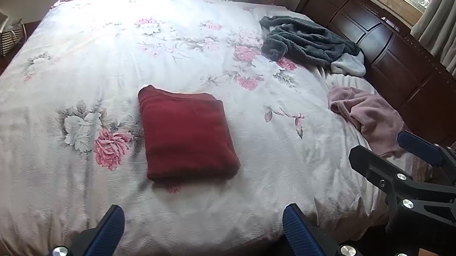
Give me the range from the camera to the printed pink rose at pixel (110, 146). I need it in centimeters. I'd estimate 52.7 centimeters.
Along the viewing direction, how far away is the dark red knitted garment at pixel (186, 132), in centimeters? The dark red knitted garment at pixel (186, 132) sits about 54.9 centimeters away.
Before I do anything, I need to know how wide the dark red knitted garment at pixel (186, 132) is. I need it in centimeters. Roughly 22.4 centimeters.
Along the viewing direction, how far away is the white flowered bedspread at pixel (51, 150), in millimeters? 474 millimeters or so.
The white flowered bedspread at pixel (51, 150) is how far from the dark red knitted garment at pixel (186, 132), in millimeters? They're about 363 millimeters apart.
